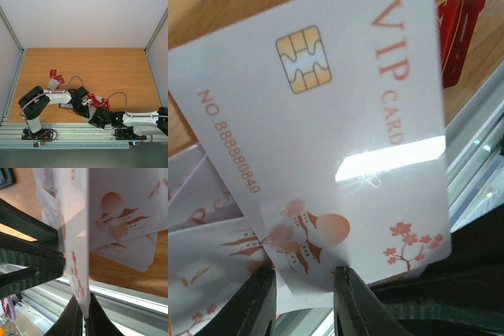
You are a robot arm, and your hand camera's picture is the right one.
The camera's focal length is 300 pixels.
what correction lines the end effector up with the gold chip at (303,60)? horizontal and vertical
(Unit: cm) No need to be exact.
Left: 0 centimeters, then up: 7 centimeters.

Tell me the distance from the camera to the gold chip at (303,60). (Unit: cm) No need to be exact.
Approx. 6 centimeters.

